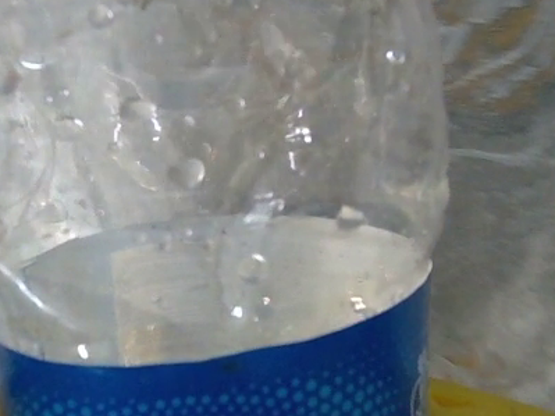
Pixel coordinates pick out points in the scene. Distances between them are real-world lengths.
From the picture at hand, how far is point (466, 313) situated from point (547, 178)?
30 mm

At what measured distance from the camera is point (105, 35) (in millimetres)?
103

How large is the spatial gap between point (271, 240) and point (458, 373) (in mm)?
67

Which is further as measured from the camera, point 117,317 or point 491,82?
point 491,82

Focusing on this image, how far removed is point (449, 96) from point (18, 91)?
85 mm

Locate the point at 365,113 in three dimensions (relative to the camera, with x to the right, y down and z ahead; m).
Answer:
(0.017, -0.018, 0.106)

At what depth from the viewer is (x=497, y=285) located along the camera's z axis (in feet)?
0.361

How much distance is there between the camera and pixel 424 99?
0.349ft

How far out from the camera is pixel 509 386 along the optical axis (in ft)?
0.368

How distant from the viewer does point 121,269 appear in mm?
60

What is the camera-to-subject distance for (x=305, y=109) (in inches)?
4.14

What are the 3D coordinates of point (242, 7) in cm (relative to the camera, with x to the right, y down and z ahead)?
(-0.7, -4.0, 10.6)

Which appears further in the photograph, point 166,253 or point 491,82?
point 491,82

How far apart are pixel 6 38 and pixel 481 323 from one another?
112 mm

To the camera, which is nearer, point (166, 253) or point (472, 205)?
point (166, 253)

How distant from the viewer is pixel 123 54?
0.334ft

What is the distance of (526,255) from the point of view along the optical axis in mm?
109

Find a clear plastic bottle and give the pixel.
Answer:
(203, 221)
